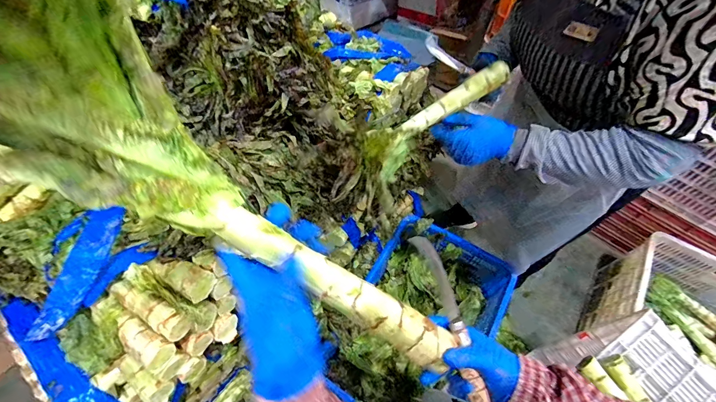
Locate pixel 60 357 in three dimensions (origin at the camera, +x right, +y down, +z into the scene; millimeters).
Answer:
(-558, 293, 622)

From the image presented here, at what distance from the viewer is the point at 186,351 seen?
1.940 feet

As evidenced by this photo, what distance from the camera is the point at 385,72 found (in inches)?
32.61

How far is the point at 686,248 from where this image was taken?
1090 millimetres

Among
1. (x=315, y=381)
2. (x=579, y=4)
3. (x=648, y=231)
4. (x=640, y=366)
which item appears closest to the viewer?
(x=315, y=381)

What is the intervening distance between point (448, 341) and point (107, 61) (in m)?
0.395

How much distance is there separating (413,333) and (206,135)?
49.1 centimetres

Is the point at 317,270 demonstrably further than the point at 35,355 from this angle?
No

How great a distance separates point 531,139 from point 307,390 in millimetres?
508

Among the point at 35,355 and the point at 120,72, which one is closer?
the point at 120,72

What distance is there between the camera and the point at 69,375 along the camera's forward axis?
1.994 feet

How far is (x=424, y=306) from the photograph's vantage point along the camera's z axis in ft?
3.725

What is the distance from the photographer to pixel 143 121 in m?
0.227

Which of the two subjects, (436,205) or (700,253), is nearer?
(700,253)

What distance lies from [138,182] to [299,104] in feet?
1.356

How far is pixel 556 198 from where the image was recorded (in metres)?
0.813

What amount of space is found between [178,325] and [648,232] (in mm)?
1540

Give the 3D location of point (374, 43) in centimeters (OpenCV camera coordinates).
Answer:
(4.5, -43.6, 92.0)

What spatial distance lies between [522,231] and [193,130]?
894 millimetres

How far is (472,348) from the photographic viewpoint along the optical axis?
0.372m

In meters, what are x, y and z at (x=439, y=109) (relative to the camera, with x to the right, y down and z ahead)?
(0.153, -0.171, 0.620)

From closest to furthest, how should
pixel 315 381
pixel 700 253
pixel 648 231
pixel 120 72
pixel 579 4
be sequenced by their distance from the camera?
pixel 120 72 < pixel 315 381 < pixel 579 4 < pixel 700 253 < pixel 648 231

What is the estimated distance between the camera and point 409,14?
1.744 meters
